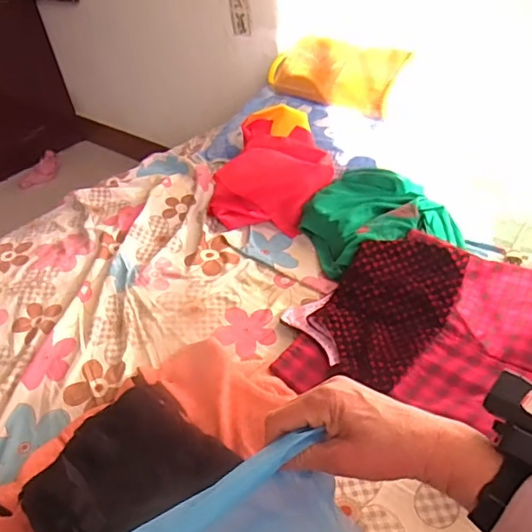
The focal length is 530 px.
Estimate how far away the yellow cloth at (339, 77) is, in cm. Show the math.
Edge pixels: (278, 55), (393, 84)
Physical span: about 26.2 cm
Apparent span = sqrt((393 - 278)^2 + (84 - 55)^2) = 119 px
Distance from the camera = focal length * physical span / apparent span = 530 * 26.2 / 119 = 116.7 cm
